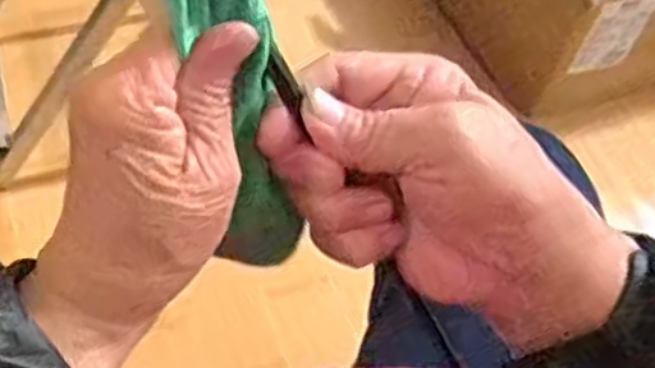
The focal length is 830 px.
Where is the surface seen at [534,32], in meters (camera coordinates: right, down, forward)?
(0.274, -0.207, 1.177)

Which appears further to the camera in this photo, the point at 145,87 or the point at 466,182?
the point at 466,182

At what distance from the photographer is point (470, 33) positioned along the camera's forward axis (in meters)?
1.291

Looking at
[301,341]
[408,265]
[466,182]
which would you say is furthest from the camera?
[301,341]

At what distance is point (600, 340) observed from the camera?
289 millimetres

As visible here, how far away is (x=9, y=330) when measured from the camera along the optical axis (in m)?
0.212

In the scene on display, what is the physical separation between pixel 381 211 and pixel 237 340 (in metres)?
0.699

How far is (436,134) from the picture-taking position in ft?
0.871

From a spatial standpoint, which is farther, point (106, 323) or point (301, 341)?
point (301, 341)

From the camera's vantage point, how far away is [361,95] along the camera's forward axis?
291 mm

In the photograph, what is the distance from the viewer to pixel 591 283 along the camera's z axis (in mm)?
286

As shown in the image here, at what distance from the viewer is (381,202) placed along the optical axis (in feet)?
0.959

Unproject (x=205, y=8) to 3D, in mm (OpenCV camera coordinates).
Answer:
(-38, -55, 255)

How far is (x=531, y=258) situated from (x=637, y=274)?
35 mm

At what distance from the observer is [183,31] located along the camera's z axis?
0.818 feet

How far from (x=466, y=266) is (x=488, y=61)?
1048 mm

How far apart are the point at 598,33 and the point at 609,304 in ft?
2.885

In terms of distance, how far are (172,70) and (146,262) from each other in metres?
0.060

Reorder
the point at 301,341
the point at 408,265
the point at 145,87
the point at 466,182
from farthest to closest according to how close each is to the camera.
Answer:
the point at 301,341
the point at 408,265
the point at 466,182
the point at 145,87

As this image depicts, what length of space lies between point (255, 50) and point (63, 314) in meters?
0.104

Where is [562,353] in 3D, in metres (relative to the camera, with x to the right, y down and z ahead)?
(0.075, 0.055, 0.292)

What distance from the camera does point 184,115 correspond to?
259 millimetres

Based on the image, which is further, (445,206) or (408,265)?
(408,265)
